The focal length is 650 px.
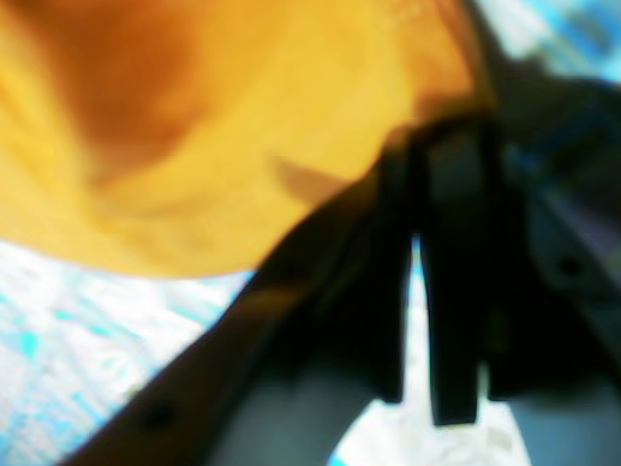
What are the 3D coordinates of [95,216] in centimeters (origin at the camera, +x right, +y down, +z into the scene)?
(-7.4, -0.6, 25.5)

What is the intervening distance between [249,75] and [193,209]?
65mm

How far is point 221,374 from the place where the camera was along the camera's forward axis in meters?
0.07

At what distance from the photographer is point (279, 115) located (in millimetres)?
156

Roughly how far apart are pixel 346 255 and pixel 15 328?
42.3cm

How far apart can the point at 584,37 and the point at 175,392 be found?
0.244ft

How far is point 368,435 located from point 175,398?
15.8 cm

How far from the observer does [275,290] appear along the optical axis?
8.4cm

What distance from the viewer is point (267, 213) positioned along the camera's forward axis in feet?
0.60

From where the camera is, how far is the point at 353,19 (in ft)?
0.40

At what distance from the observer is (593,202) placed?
0.11 m

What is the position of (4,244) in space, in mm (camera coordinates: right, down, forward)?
(-149, 5, 366)

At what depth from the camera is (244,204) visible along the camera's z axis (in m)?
0.19

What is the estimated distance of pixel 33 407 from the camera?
58.6 cm

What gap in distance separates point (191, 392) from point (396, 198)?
0.141ft

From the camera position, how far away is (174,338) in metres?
0.29

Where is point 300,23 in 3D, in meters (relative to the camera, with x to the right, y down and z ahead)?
(-0.001, -0.042, 0.133)
